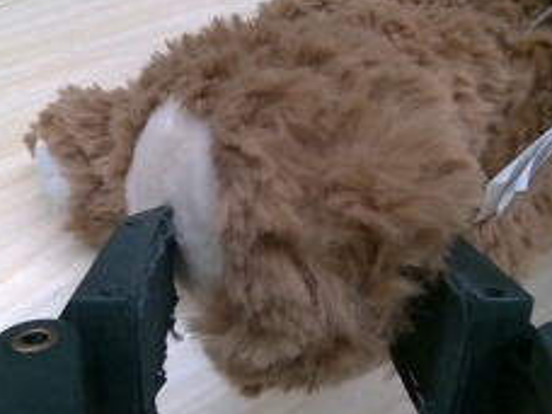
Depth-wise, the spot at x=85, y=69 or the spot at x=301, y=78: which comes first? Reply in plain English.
The spot at x=301, y=78 sits closer.
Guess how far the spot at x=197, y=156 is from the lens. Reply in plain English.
Approximately 9.3 cm.
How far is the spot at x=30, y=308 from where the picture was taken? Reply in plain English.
21.0 cm.
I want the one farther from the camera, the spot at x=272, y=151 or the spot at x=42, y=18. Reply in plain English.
the spot at x=42, y=18
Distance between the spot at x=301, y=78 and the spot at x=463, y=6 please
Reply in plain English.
Approximately 5.7 cm.
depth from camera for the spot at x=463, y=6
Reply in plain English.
Depth: 12.9 cm.
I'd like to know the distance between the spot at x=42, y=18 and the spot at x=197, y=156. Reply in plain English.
About 31.8 cm apart.
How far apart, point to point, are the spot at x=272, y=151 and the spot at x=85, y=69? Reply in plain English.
Close to 26.4 cm.
